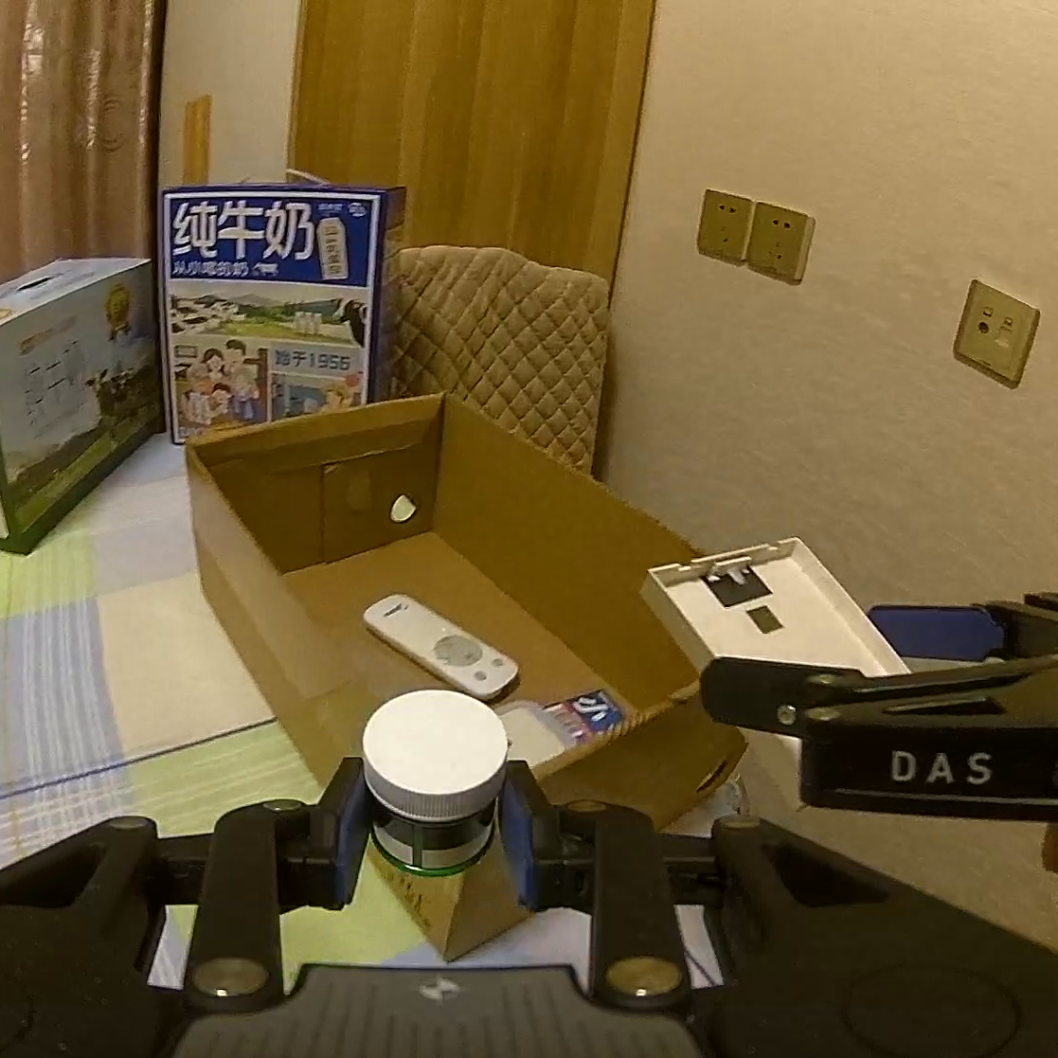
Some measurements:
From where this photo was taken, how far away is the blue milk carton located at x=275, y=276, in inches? 23in or so.
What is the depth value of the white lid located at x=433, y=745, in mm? Roughly 141mm from the viewpoint.
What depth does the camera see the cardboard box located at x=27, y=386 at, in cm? Around 49cm.
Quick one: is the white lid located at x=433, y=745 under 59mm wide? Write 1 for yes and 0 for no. 1
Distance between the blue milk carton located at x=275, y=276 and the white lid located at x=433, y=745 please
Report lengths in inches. approx 23in
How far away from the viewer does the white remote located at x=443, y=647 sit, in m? It's roughly 0.47m from the lens.
